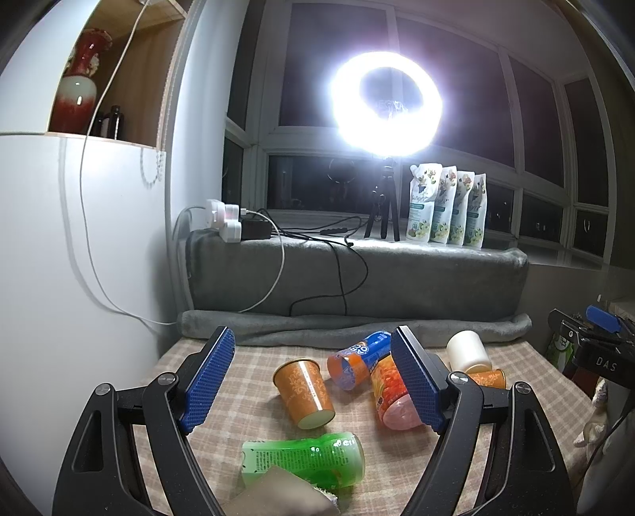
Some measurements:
Work out how far the blue-orange bottle is from the camera's viewpoint. It may not be in the frame, in which case answer "not visible". -> The camera is 344 millimeters from the blue-orange bottle.
What's the range from the camera to the surface at (164, 369)? -> Somewhere near 346 millimeters.
Tell me if the orange-pink bottle is nearer to the camera than 400 millimeters. It may not be in the frame, in which case answer "not visible". -> yes
Along the viewing direction, how far away is the white cup? It may not be in the frame, in which case answer "not visible". -> Roughly 340 millimeters.
